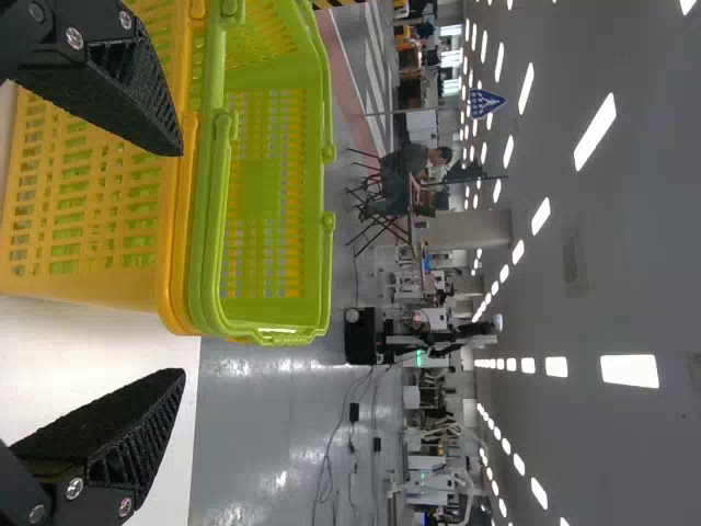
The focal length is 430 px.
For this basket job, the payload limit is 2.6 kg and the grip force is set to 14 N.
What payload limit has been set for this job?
2.6 kg
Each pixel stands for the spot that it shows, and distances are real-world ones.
Please give distance of point x=494, y=416 from point x=340, y=230.
~6.19 meters
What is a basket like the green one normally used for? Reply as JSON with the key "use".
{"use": "carrying shopping or other small items"}
More than 2 meters between the camera and point x=352, y=283? True or false?
true
Point x=633, y=373 or the green basket seen at x=264, y=186, which one's closer?
the green basket seen at x=264, y=186
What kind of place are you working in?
You are in a large indoor workspace with a shiny grey floor and rows of ceiling lights.
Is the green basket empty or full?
It is empty.
